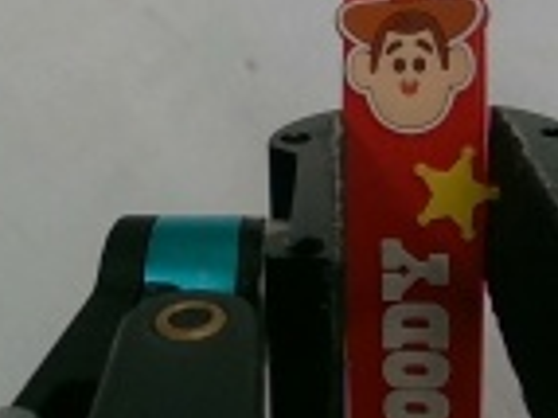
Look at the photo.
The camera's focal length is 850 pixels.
Of point [271, 21] and point [474, 279], the shallower in depth is point [474, 279].
distance from point [466, 48] to point [60, 287] is roughly 0.10 m
The range from the camera to point [466, 48] is 0.10 m.
